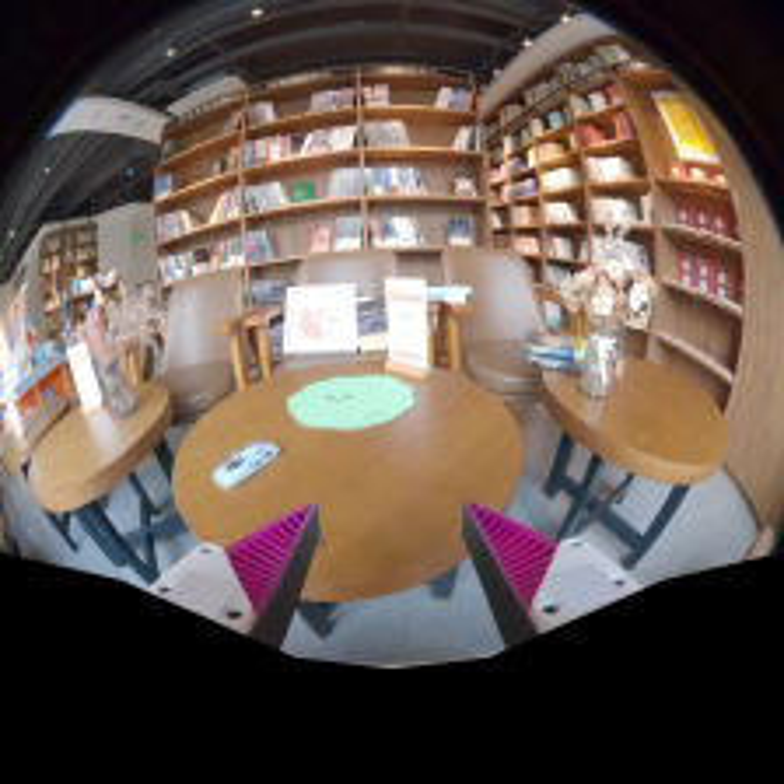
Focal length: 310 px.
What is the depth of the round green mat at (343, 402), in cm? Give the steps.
Actual span ~ 25.2 cm
Endpoints: (288, 402), (414, 402)
Apparent span = 414 - 288 = 126 px
Depth = focal length * actual span / apparent span = 310 * 25.2 / 126 = 62.0 cm
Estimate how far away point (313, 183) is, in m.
1.885
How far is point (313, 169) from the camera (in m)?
1.840
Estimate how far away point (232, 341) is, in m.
0.983
